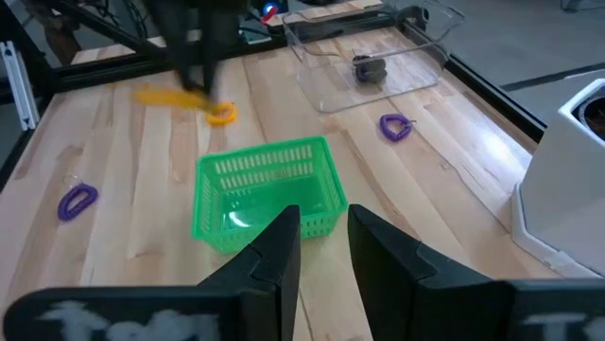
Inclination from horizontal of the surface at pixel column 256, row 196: 3 degrees
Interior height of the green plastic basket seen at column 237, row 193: 5.6 cm
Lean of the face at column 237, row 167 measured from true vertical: 8 degrees
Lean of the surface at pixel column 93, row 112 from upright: 90 degrees
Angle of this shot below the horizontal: 47 degrees
